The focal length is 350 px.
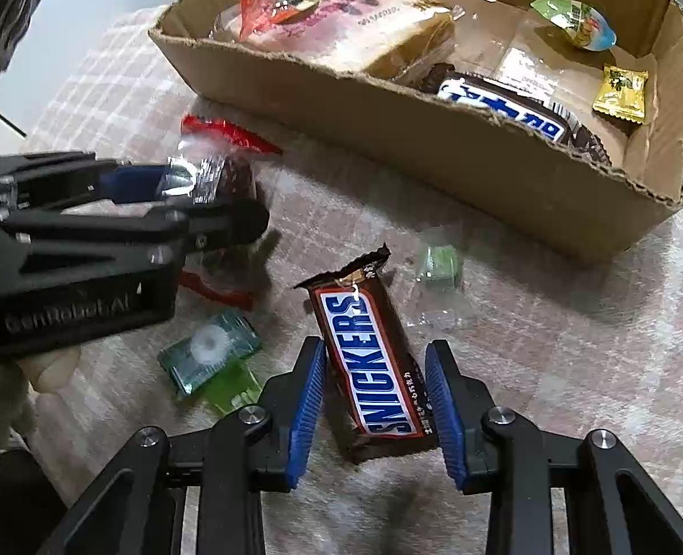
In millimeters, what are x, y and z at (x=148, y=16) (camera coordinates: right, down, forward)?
(-225, -284, 267)

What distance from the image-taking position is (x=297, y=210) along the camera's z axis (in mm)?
155

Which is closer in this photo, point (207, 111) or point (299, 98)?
point (299, 98)

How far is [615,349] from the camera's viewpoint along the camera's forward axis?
107 mm

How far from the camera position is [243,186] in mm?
147

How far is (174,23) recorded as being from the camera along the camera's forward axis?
0.147m

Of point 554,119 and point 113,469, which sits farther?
point 554,119

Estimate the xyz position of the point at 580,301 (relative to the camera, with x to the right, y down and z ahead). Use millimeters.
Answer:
(94, 11, 116)

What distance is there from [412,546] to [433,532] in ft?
0.034

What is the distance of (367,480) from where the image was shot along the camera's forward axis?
117mm

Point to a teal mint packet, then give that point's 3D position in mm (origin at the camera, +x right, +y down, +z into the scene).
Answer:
(211, 350), at (-56, 31, 141)

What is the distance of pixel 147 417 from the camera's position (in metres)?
0.144

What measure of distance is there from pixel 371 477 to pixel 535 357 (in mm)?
77

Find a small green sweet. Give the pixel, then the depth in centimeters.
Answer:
[438, 264], 13.0 centimeters

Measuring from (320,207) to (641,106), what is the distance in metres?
0.167

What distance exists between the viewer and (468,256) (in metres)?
0.132

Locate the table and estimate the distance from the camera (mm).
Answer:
[655,355], 101 mm

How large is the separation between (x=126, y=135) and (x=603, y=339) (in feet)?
1.004

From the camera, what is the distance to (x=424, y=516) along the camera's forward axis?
0.356 feet

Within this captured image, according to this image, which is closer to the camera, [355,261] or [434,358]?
[434,358]
